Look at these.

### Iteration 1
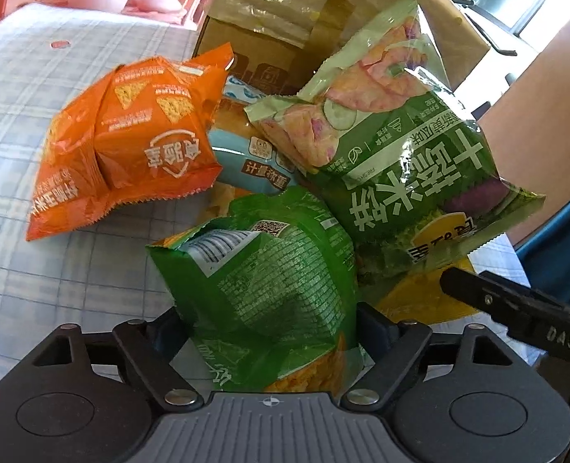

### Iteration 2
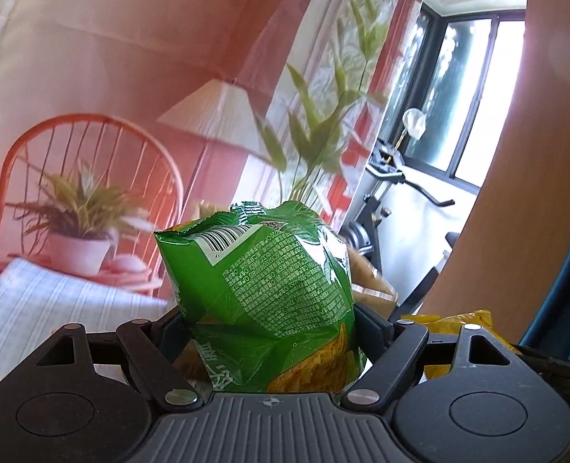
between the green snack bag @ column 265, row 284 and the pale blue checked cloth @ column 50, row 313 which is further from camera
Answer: the pale blue checked cloth
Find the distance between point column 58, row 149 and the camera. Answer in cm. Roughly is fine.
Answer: approx. 43 centimetres
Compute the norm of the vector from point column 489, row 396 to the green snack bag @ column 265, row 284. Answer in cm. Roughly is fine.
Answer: approx. 8 centimetres
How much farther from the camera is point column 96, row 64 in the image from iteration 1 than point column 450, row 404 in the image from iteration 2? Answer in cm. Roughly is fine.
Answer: 19 centimetres
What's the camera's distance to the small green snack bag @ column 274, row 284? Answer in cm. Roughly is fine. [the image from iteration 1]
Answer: approx. 10 centimetres
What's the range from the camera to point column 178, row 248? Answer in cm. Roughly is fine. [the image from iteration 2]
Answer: approx. 11 centimetres
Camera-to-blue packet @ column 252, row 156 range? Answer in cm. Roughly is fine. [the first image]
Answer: approx. 17 centimetres
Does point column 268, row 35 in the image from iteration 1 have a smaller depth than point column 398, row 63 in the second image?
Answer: yep
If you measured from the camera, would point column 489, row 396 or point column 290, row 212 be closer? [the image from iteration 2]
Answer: point column 489, row 396
